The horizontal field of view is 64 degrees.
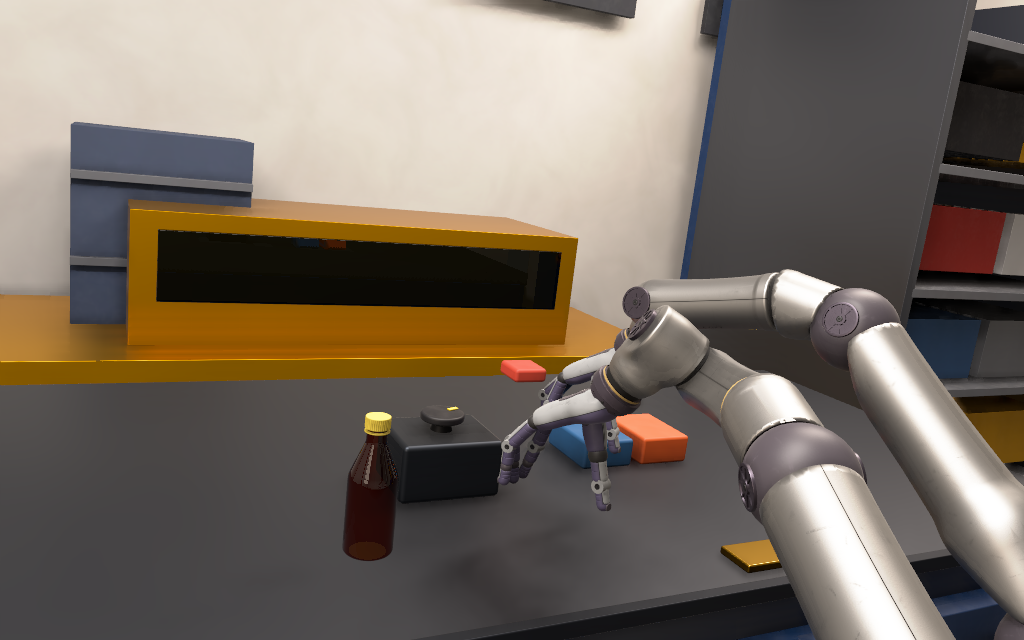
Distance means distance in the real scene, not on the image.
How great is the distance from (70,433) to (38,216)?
66.46 inches

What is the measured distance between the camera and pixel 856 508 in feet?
1.960

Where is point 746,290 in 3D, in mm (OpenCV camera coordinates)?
(288, -36, 1007)

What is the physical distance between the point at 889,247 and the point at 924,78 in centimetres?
53.8

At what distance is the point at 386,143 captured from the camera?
3.112 metres

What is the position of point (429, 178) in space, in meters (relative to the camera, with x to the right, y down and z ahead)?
(-0.324, -0.556, 3.217)

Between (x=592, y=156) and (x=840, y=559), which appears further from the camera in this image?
(x=592, y=156)

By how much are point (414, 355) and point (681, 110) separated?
1.864 m

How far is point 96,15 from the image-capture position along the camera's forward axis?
8.576ft

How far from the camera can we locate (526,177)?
3.397 m

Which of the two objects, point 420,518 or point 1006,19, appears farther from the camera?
point 1006,19

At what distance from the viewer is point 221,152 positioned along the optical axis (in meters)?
2.495

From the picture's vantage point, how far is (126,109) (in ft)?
8.896

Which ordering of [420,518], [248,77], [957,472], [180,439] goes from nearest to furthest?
[957,472] → [420,518] → [180,439] → [248,77]

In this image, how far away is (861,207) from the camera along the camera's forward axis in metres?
2.793

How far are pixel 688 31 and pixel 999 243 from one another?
4.993 feet

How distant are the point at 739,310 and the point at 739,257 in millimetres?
2417

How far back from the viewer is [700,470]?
146.5cm

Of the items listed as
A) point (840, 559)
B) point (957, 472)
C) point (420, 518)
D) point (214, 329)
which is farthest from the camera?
point (214, 329)

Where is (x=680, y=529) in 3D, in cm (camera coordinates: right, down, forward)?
(25.0, 31.1, 121.5)

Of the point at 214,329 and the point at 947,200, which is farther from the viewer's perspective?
the point at 947,200

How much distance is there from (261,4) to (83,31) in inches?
22.40

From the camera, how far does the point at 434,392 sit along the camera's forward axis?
1738 mm
